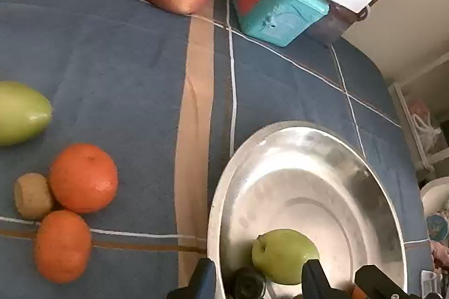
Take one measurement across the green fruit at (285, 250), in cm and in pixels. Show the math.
Real size: about 3.7 cm
Endpoints: (266, 276), (299, 232)
Size in the image = sqrt((299 - 266)^2 + (276 - 232)^2) = 55 px
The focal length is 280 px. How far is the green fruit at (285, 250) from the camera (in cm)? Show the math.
Depth = focal length * real size / size in the image = 280 * 3.7 / 55 = 18.8 cm
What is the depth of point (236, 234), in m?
0.198
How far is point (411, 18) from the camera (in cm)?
41.2
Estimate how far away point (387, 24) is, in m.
0.435
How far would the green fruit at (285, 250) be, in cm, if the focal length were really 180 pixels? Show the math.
Depth = focal length * real size / size in the image = 180 * 3.7 / 55 = 12.1 cm
